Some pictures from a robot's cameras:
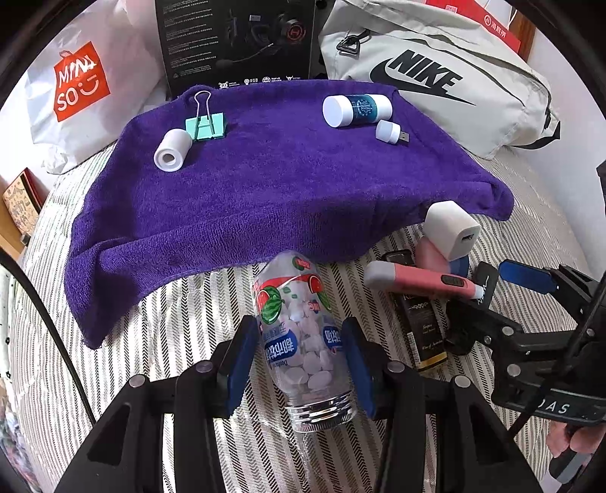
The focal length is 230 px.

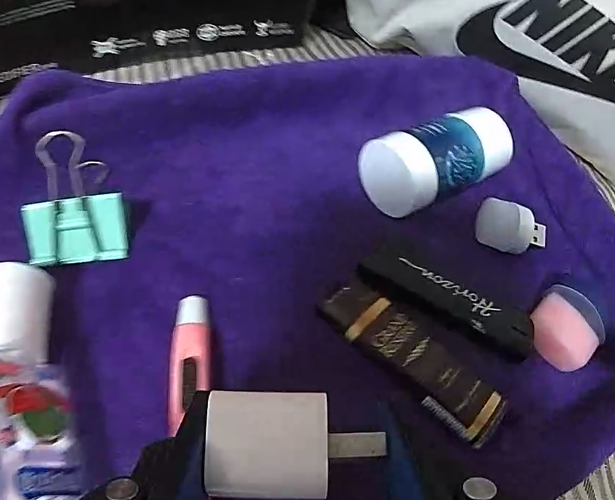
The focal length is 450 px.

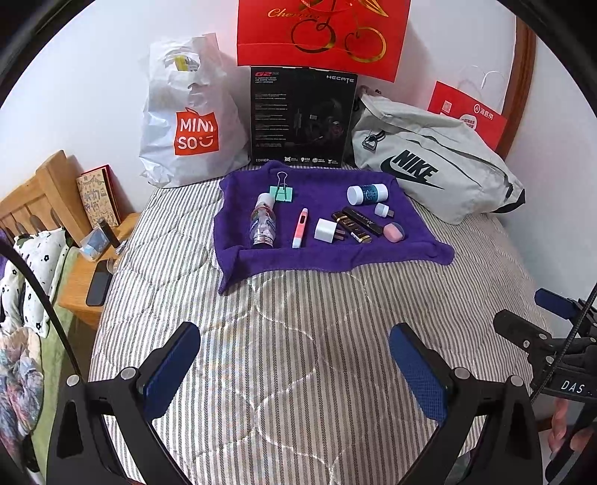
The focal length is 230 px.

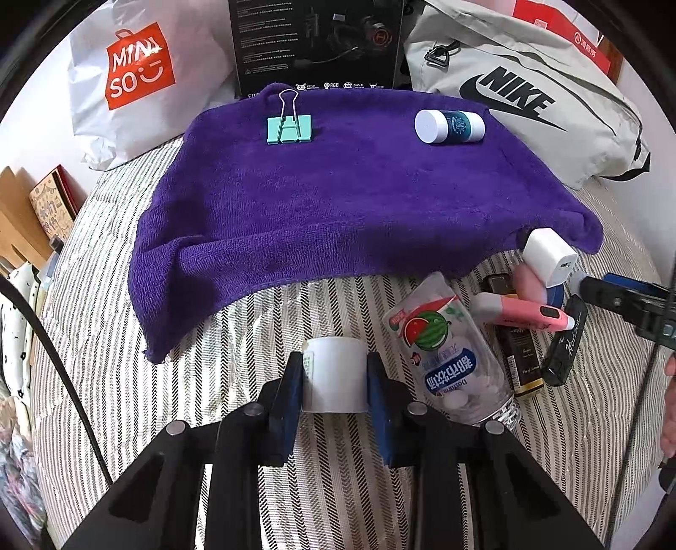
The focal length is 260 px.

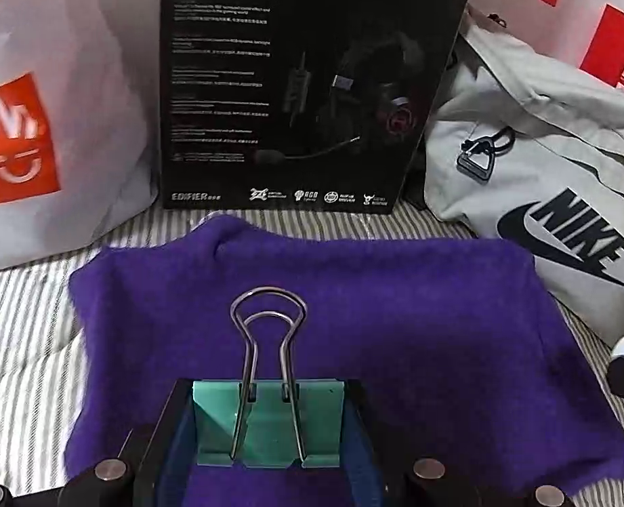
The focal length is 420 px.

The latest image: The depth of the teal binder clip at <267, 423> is 0.106 metres.
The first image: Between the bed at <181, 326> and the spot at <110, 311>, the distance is 0.053 metres.
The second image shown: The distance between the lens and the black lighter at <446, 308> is 0.169 metres.
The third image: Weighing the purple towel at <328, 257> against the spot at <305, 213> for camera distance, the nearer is the purple towel at <328, 257>.
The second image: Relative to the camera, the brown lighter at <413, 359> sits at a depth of 0.153 metres.
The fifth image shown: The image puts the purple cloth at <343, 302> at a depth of 0.295 metres.
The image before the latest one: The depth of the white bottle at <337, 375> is 0.097 metres.
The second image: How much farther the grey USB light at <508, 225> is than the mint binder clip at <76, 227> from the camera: 0.028 metres.
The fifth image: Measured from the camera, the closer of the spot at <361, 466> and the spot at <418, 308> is the spot at <361, 466>.
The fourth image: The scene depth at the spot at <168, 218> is 0.130 metres.
